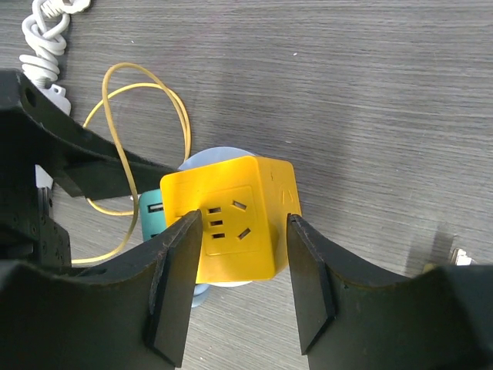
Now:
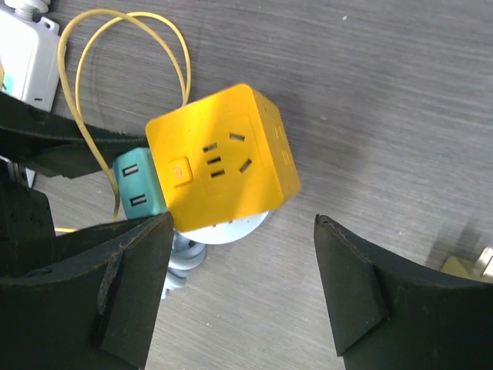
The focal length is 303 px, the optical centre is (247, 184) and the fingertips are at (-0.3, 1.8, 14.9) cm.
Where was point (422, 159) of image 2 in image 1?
[383, 169]
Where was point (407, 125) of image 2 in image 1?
[364, 139]
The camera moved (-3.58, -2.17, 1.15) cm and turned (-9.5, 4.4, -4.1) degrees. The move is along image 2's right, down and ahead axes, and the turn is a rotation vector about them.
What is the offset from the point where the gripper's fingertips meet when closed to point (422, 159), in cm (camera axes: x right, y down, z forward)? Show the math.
Match in image 1: (383, 169)
Lens distortion: small
Corrected for the turn = (383, 169) rotated by (9.5, -4.4, 4.1) degrees = (361, 128)
Shift in x = 361 - 422 = -61 px
Pixels from centre = 361 - 247 = 114 px
Depth = (focal length · move right - pixels from centre · move ahead) / shift = (303 · (-3.58) - 114 · 1.15) / (-61) = (-1084.74 - 131.1) / (-61) = -1215.84 / (-61) = 19.9 cm
Right of the camera ≈ 11.7 cm
Down from the camera ≈ -1.7 cm
Offset = (right, down, depth) - fingertips = (11.7, -1.7, 19.9) - (-0.3, 1.8, 14.9) = (12.0, -3.5, 5.0) cm
Between the fingers? no
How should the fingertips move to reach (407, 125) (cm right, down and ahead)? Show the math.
Match in image 1: (364, 139)
Lens distortion: small
Corrected for the turn = (364, 139) rotated by (9.5, -4.4, 4.1) degrees = (346, 96)
Shift in x = 346 - 407 = -61 px
Pixels from centre = 346 - 247 = 99 px
Depth = (focal length · move right - pixels from centre · move ahead) / shift = (303 · (-3.58) - 99 · 1.15) / (-61) = (-1084.74 - 113.85) / (-61) = -1198.59 / (-61) = 19.6 cm
Right of the camera = (x - centre x) · depth / focal length = (407 - 247) · 19.6 / 303 = 10.3 cm
Down from the camera = (y - centre y) · depth / focal length = (125 - 184) · 19.6 / 303 = -3.8 cm
Offset = (right, down, depth) - fingertips = (10.3, -3.8, 19.6) - (-0.3, 1.8, 14.9) = (10.6, -5.6, 4.7) cm
Between the fingers? no
